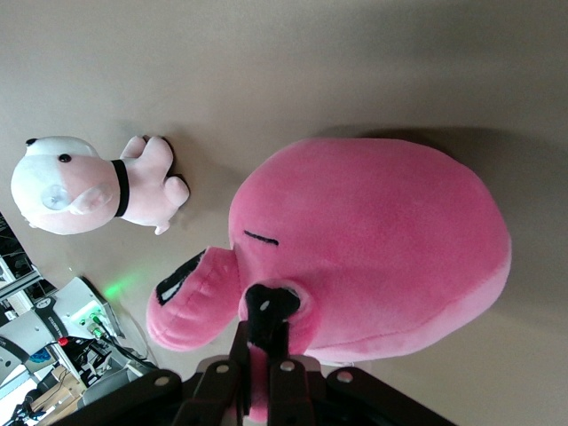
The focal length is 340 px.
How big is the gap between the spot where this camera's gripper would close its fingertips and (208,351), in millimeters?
618

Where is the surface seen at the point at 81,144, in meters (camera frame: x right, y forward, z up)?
(-0.233, 0.387, 0.080)

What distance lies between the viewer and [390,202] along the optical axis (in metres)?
0.183

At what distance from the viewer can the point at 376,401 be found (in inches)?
3.80

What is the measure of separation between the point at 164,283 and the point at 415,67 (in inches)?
8.29

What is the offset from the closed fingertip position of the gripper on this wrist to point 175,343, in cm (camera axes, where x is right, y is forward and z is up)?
(-4.6, 1.1, -0.6)

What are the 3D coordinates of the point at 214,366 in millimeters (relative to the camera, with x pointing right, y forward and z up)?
(-25, 118, -53)

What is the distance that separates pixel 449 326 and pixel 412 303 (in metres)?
0.029

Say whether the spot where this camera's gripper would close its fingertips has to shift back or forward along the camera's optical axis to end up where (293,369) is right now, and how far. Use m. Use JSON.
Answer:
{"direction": "back", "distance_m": 0.049}

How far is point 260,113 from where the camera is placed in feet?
1.091

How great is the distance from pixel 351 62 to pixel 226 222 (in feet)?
0.875

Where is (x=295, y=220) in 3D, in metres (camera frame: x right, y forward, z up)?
(0.005, 0.192, -0.003)

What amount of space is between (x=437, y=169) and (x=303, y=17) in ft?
0.521

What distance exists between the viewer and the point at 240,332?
0.149 metres

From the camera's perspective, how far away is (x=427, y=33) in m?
0.218

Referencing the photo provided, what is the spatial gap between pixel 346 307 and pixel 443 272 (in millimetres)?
53

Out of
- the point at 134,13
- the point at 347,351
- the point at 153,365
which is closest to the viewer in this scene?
the point at 347,351

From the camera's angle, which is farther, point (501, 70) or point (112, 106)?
point (112, 106)

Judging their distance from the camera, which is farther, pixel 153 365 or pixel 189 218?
pixel 153 365

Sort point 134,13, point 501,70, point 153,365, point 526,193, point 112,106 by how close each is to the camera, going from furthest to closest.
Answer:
point 153,365 → point 112,106 → point 134,13 → point 526,193 → point 501,70

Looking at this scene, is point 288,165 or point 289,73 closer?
point 288,165

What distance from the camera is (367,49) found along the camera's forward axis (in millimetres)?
245

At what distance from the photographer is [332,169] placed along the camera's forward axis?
0.671ft

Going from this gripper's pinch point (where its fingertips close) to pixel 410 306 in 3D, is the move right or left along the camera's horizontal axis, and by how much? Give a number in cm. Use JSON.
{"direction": "right", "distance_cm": 7.4}

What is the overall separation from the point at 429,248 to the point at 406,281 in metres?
0.022

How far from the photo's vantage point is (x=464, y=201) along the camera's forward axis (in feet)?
0.609

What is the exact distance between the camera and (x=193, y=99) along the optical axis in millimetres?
381
